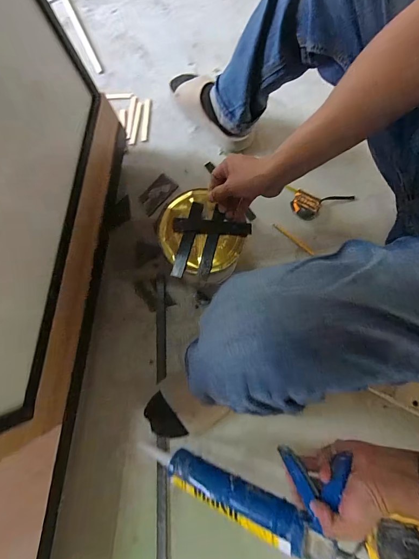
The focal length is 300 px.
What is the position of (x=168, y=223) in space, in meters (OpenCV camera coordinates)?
(-0.074, -0.106, 0.542)

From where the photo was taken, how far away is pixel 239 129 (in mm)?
670

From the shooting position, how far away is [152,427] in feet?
2.158

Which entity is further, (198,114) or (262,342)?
(198,114)

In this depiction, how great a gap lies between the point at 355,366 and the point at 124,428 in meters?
0.630

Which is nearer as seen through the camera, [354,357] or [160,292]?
[354,357]

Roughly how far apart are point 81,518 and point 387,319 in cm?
71.6

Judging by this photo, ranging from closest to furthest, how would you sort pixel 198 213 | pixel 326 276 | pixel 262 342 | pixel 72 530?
pixel 262 342
pixel 326 276
pixel 198 213
pixel 72 530

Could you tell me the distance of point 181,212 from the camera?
21.47 inches

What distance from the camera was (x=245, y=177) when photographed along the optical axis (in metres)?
0.437

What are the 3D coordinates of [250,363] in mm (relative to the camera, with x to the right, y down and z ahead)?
(30, 57, 229)

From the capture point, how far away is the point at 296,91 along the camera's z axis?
2.495 feet

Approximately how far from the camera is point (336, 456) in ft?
1.475

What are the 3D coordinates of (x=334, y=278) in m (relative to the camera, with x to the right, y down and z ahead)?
(0.104, -0.003, 0.253)

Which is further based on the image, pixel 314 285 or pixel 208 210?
pixel 208 210

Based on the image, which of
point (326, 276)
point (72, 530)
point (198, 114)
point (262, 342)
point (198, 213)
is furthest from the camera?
point (198, 114)

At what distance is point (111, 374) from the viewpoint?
73.2 centimetres

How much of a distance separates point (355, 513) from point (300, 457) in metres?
0.092

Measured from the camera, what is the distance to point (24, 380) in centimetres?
72.7

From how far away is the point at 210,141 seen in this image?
77.2 centimetres

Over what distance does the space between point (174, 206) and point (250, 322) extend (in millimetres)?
377

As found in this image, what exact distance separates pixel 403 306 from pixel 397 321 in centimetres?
1.7

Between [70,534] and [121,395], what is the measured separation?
0.806 feet
